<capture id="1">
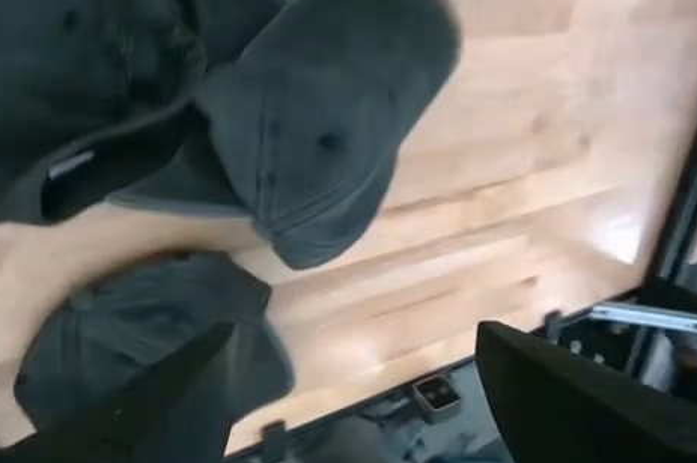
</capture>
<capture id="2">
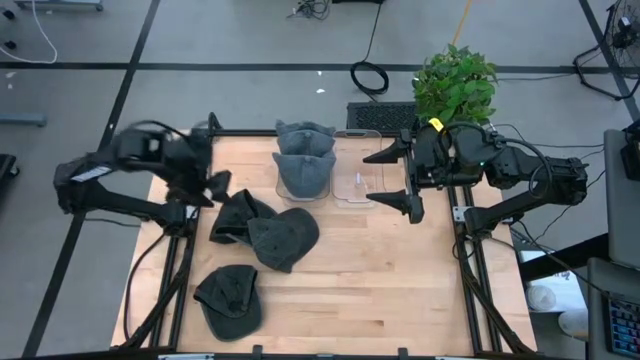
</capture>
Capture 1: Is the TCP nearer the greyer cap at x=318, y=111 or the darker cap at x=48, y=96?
The greyer cap.
